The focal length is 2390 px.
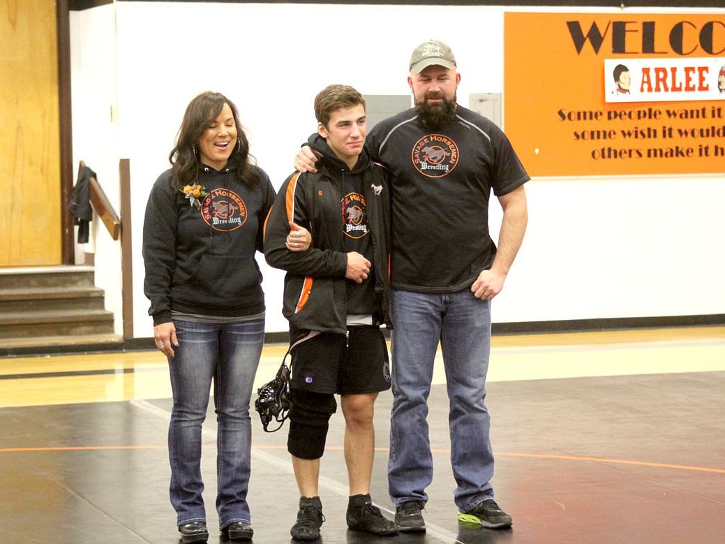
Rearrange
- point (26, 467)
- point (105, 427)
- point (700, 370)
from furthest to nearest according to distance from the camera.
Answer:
point (700, 370)
point (105, 427)
point (26, 467)

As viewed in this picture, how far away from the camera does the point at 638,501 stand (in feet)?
29.2

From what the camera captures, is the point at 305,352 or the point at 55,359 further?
the point at 55,359

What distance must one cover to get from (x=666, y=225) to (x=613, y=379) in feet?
18.5

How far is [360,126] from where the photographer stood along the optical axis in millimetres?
7863

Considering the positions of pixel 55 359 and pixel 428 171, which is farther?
pixel 55 359

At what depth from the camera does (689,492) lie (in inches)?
362

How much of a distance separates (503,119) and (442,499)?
1078cm

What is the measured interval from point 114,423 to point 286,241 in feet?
16.0

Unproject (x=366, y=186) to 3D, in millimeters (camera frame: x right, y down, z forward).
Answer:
(14, -286, 8031)

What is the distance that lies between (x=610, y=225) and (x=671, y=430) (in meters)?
8.65

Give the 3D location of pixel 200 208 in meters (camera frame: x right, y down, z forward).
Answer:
(-0.54, -0.21, 7.96)

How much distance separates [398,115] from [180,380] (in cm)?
124

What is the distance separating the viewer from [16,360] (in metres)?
17.6

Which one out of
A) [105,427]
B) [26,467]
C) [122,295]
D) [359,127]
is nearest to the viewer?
[359,127]

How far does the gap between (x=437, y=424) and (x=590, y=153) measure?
819 cm

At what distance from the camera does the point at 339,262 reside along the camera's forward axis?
7820mm

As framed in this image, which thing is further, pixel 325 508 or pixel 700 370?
pixel 700 370

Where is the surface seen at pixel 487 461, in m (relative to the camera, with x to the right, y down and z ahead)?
(0.44, 0.66, 8.38)

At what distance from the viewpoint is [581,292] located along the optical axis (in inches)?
798

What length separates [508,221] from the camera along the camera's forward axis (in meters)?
8.38

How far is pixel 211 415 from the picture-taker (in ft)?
42.3

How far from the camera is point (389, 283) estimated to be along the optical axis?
820 centimetres
